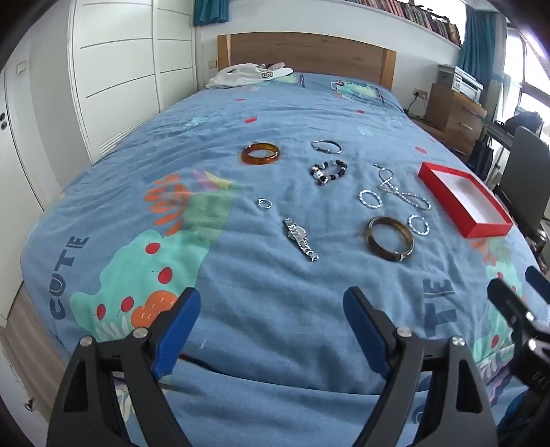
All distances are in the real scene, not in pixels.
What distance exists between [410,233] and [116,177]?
0.59 metres

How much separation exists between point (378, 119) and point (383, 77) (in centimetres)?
117.4

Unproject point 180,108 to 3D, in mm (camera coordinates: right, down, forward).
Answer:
(-417, -564, 781)

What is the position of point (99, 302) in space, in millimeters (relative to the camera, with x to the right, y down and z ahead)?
(-217, 88, 187)

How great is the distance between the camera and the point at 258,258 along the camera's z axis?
23.7 cm

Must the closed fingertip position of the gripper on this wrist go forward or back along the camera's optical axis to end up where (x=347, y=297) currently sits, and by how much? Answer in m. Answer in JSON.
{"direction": "back", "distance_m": 0.020}

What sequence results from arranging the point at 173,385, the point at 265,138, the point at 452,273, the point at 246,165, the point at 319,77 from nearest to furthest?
the point at 173,385, the point at 452,273, the point at 246,165, the point at 265,138, the point at 319,77

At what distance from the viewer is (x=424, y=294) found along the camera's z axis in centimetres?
20.0

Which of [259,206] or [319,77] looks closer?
[259,206]

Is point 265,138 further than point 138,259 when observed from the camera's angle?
Yes

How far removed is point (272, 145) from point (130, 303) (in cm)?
37.4

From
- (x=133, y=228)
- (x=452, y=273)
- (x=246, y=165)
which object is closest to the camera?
(x=452, y=273)

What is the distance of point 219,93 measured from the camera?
0.98m

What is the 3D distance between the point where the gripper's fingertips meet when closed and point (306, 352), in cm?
9.0

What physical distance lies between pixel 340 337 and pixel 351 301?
0.10m

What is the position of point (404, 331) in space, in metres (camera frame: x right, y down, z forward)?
(0.054, 0.041, 0.067)

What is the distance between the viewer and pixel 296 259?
0.24 metres

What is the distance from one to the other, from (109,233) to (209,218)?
173 mm

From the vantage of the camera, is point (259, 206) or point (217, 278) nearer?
point (217, 278)

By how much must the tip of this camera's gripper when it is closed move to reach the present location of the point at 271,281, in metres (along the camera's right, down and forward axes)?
(0.000, 0.017, 0.085)

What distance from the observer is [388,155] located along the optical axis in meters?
0.44

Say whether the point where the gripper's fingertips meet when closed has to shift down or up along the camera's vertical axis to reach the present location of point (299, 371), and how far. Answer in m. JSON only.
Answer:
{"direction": "down", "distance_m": 0.091}

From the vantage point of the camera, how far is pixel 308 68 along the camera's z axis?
1.39 metres

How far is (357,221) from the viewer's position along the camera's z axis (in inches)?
11.00

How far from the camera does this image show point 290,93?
970mm

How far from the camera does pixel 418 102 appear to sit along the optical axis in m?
1.39

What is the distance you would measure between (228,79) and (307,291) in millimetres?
1546
